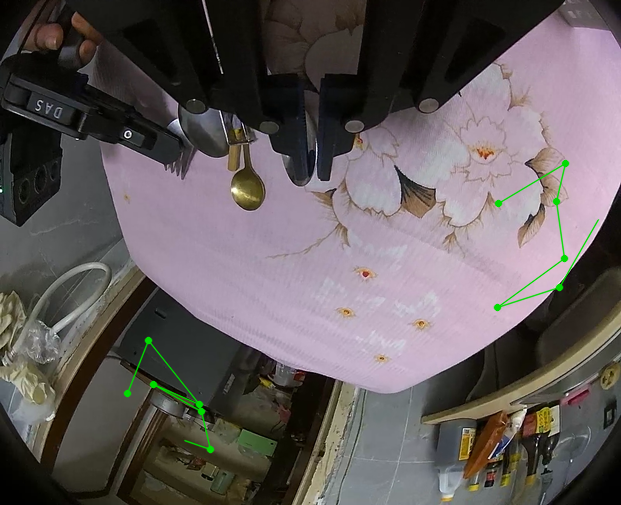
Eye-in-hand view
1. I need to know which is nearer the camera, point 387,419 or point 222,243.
point 222,243
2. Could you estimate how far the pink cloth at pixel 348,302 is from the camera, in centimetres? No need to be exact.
19 cm
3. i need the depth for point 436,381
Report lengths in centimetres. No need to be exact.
54 cm
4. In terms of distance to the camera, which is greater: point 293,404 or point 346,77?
point 293,404
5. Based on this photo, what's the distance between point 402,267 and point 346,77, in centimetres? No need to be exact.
13 cm
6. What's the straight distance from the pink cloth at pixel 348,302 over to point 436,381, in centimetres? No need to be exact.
61 cm
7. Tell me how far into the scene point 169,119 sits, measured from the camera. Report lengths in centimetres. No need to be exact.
14 cm
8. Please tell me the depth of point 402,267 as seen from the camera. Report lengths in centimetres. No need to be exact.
16 cm
